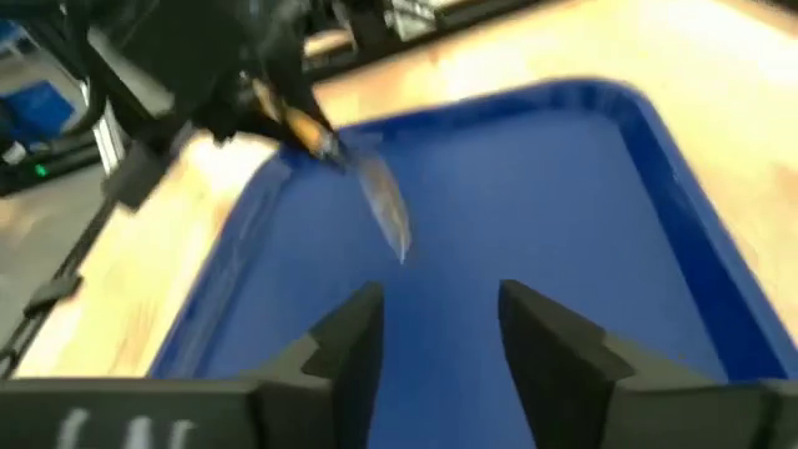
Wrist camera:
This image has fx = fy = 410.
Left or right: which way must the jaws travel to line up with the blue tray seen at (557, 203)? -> right
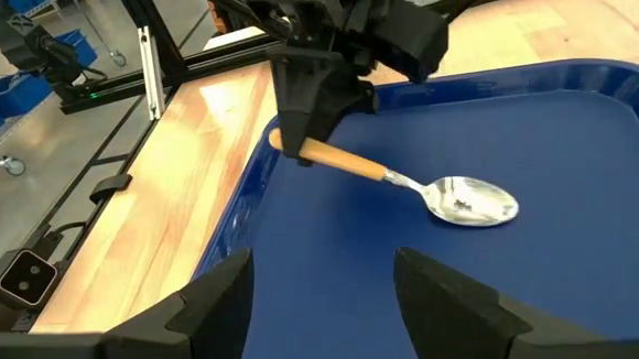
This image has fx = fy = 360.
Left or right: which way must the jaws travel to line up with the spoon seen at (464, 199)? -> right
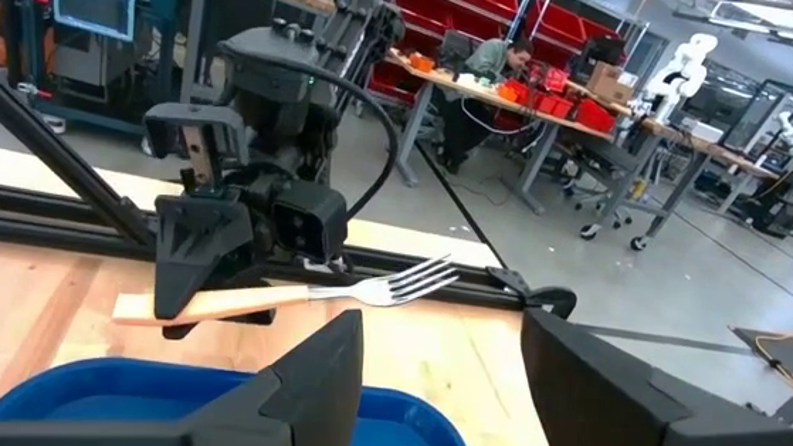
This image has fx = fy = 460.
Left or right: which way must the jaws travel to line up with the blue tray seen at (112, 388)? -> left
